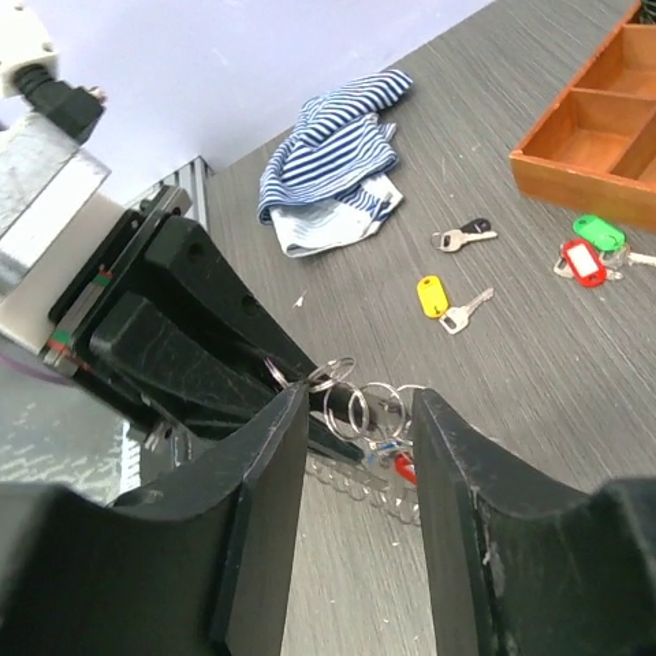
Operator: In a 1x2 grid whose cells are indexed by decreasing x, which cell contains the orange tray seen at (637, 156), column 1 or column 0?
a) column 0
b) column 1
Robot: a
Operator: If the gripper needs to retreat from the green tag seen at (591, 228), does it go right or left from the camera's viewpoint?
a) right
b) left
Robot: b
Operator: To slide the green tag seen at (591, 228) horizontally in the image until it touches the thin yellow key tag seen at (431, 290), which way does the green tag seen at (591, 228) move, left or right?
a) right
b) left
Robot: b
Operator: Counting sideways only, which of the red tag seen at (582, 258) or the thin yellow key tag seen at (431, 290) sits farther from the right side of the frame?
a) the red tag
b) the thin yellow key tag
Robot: b
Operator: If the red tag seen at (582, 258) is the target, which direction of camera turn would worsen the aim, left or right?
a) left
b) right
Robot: a
